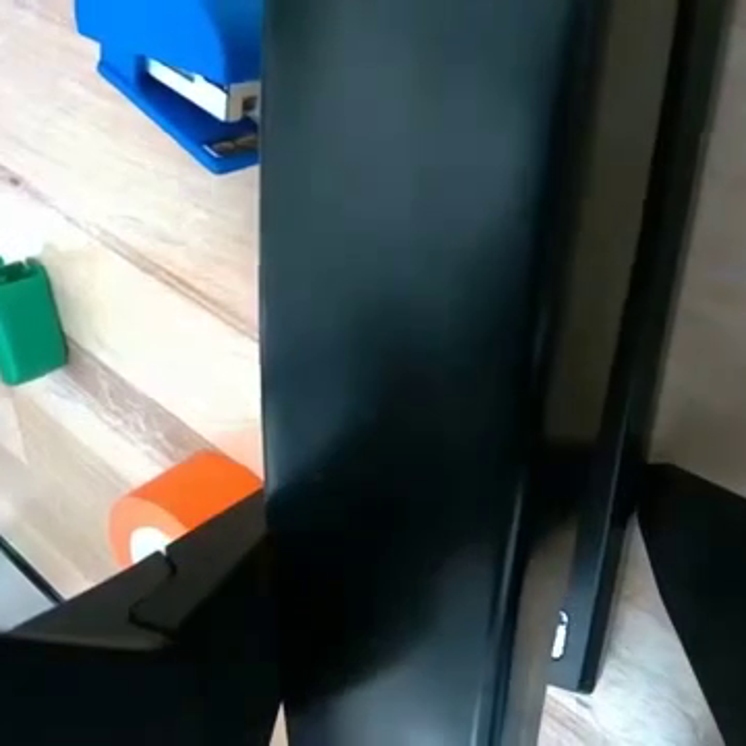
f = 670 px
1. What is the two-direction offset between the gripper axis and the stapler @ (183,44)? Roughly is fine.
left: 2 inches / up: 3 inches
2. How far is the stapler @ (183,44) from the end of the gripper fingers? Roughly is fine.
about 3 inches
